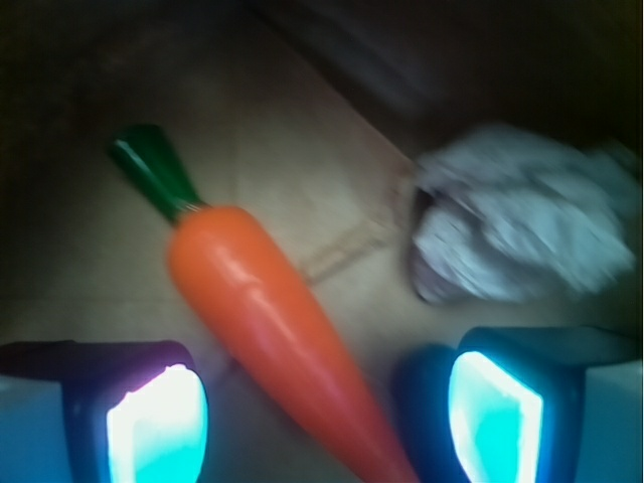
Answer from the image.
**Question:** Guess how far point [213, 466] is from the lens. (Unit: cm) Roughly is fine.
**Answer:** 11

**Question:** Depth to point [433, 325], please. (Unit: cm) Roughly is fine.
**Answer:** 12

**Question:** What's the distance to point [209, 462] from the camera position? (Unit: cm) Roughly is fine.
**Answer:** 11

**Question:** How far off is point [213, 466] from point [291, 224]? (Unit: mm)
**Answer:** 86

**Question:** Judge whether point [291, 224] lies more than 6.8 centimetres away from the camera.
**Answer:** yes

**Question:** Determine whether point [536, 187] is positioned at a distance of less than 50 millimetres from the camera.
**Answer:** no

